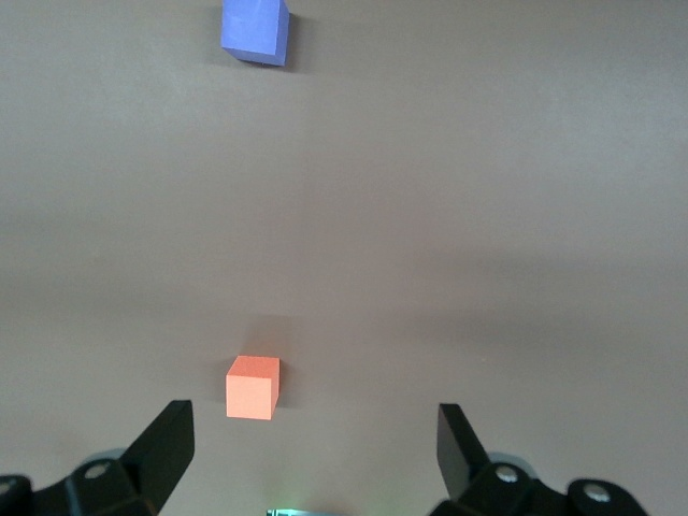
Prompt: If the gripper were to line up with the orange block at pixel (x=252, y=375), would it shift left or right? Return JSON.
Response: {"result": "left"}

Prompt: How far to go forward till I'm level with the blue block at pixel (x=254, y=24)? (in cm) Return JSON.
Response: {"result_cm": 30.6}

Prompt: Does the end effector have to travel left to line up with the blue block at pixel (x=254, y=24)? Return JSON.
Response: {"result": true}

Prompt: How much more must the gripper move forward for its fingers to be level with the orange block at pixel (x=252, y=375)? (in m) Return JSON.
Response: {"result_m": 0.375}

